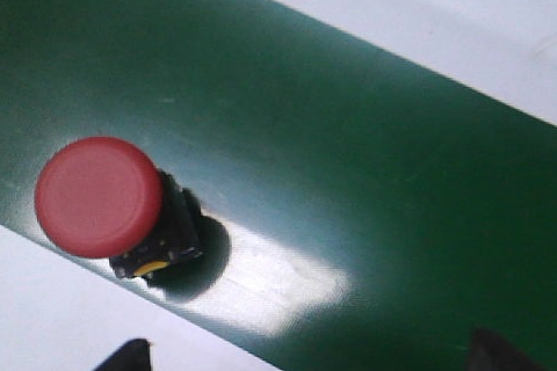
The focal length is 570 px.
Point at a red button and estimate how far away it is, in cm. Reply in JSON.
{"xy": [98, 190], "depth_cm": 18.0}
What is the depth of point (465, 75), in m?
0.328
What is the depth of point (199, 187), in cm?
24.7
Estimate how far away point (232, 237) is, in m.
0.243
